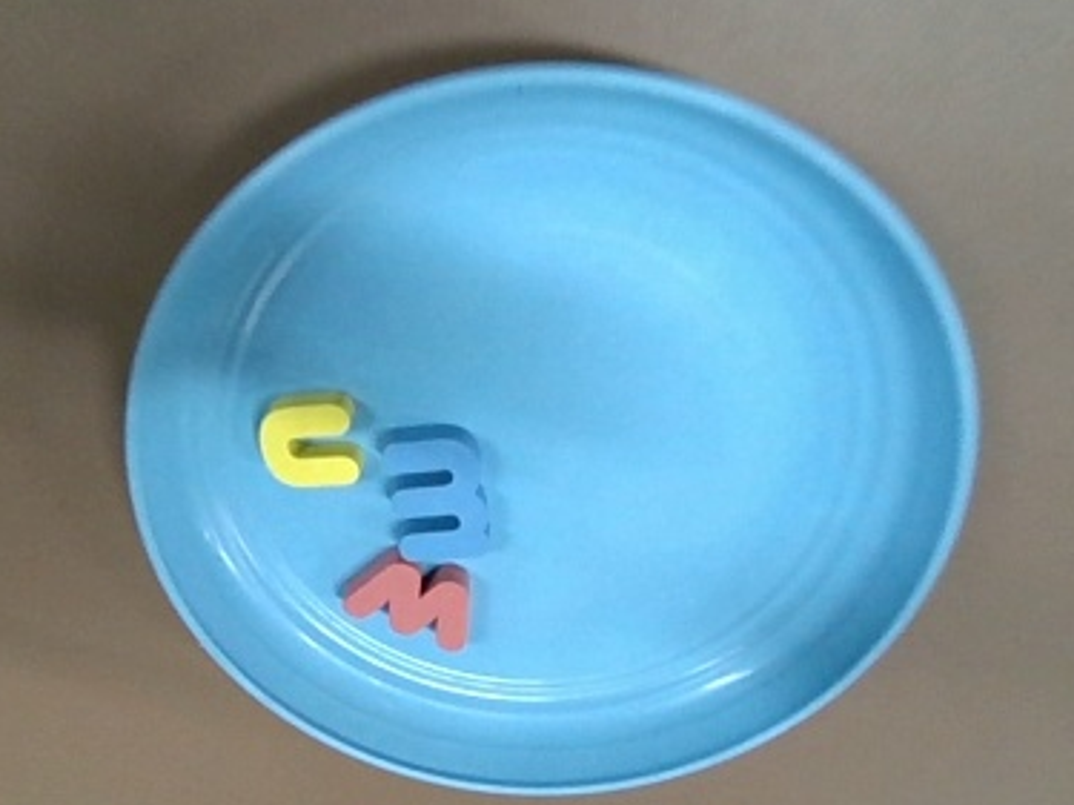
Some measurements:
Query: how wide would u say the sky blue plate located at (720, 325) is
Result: 19.5 centimeters
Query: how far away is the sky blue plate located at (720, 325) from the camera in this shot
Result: 26.0 centimeters
